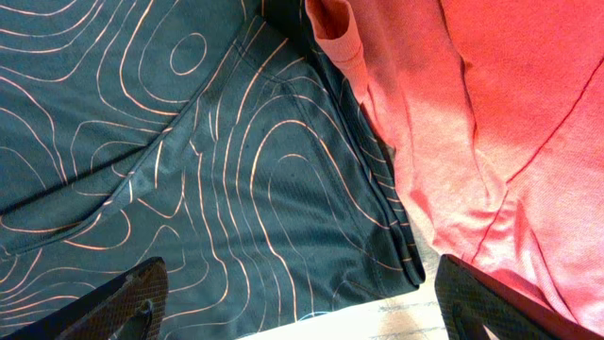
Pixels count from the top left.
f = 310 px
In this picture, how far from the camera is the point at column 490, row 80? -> approximately 14.0 centimeters
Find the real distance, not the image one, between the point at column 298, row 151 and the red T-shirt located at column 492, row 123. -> approximately 9.7 centimeters
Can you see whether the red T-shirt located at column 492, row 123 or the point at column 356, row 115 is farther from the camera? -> the point at column 356, row 115
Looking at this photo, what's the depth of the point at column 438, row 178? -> approximately 17.1 centimeters
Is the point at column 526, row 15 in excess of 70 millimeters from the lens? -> yes
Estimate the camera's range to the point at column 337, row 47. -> approximately 14.9 centimeters
